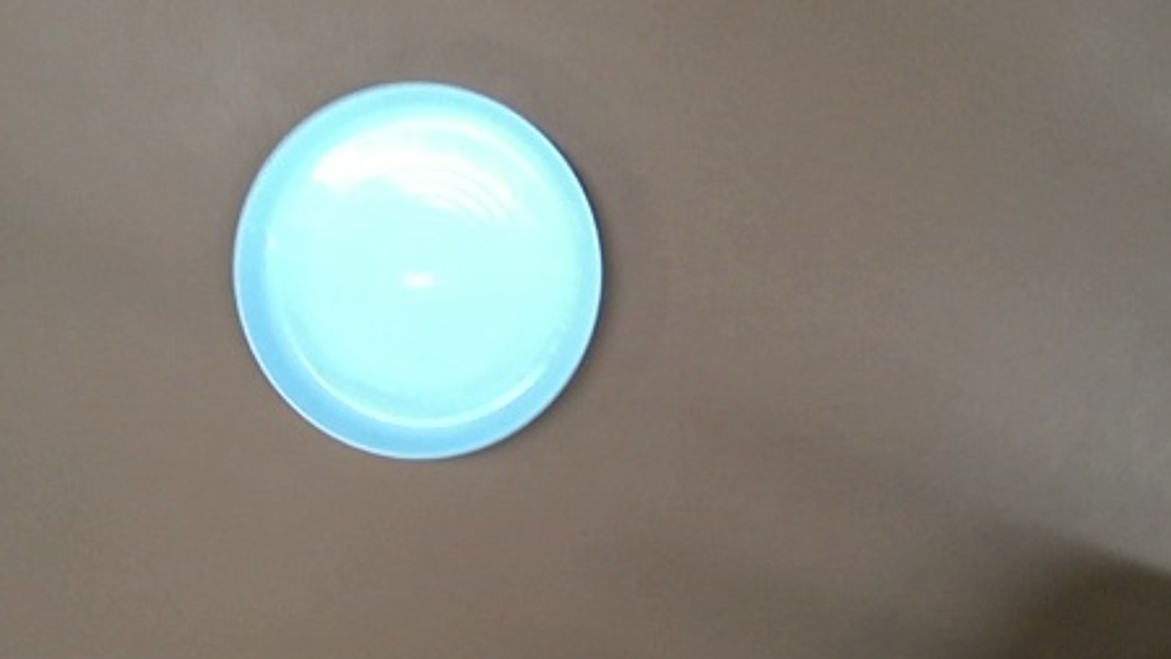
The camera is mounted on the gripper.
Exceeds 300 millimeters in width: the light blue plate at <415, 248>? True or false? False
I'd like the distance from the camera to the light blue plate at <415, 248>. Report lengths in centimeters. Approx. 51.2 centimeters
